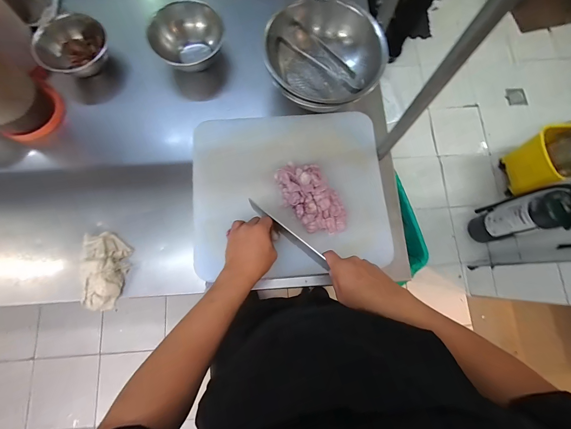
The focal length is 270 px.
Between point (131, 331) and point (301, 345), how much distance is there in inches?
54.60

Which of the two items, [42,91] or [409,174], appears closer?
[42,91]

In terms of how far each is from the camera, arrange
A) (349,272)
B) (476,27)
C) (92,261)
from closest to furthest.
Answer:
1. (476,27)
2. (349,272)
3. (92,261)

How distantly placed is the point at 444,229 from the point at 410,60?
952 mm

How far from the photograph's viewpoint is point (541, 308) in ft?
4.801

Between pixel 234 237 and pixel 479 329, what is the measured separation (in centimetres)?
141.7

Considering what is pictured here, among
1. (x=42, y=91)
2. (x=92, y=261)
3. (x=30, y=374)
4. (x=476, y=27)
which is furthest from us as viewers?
(x=30, y=374)

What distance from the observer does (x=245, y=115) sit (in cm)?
75.2

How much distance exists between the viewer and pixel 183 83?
656mm

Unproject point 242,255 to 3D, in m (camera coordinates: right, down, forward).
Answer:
(-0.067, 0.064, 0.421)

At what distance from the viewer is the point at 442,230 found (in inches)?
55.51

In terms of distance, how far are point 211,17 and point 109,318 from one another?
1352 millimetres

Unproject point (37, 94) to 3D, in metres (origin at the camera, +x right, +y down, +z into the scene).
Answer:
(-0.549, -0.265, 0.600)

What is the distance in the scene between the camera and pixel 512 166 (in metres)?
1.319

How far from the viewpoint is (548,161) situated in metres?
1.143

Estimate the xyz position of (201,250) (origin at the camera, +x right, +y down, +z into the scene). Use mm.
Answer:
(-164, 71, 527)

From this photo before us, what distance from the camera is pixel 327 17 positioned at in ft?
1.823

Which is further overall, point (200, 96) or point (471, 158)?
point (471, 158)

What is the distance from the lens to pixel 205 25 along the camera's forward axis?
622 millimetres

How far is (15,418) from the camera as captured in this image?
3.878 feet

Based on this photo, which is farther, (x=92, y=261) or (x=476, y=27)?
(x=92, y=261)

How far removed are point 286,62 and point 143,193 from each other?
0.427 meters

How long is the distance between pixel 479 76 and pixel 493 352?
1.887 m
